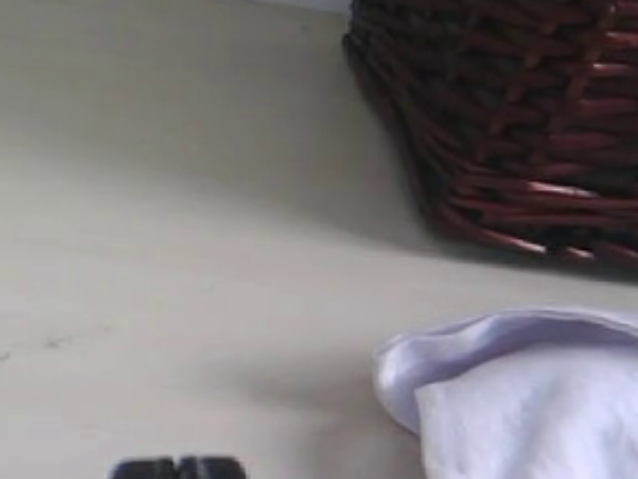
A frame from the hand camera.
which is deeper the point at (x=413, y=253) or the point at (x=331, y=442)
The point at (x=413, y=253).
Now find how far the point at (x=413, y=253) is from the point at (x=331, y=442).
14.0 cm.
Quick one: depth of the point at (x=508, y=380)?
39.4 cm.
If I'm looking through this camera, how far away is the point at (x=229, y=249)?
46.6 cm.
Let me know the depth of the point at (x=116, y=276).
42.8 cm.
